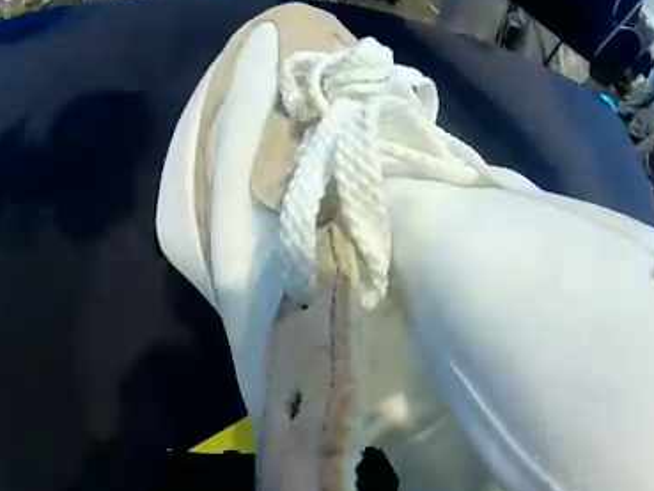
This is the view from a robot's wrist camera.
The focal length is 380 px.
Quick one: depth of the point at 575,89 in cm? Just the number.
54.3

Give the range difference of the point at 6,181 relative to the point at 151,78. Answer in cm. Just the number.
-7.3

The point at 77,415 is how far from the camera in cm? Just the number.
18.4

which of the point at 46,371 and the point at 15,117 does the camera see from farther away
point at 15,117

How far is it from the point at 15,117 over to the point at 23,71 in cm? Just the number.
7.2

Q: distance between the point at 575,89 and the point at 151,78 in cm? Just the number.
68.9

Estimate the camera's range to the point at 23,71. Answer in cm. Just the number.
26.7

